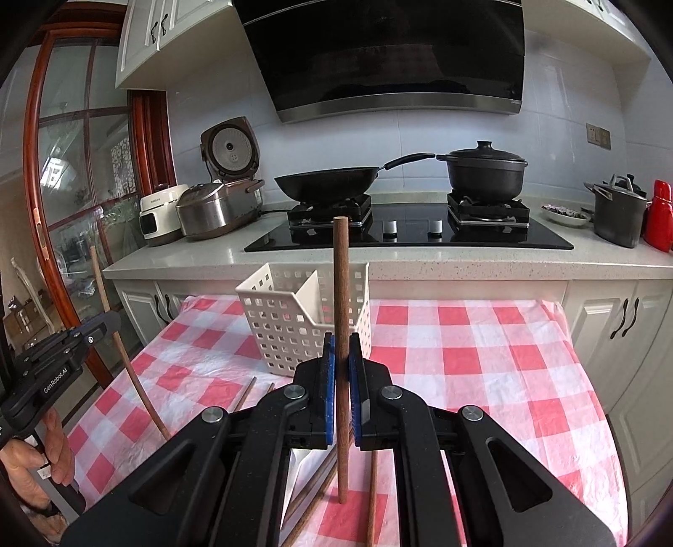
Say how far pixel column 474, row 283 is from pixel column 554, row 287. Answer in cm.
~20 cm
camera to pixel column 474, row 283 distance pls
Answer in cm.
~44 cm
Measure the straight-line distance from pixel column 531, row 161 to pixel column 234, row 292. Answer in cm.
~116 cm
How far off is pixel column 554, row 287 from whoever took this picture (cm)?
~40 cm
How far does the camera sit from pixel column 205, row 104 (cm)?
~93 cm
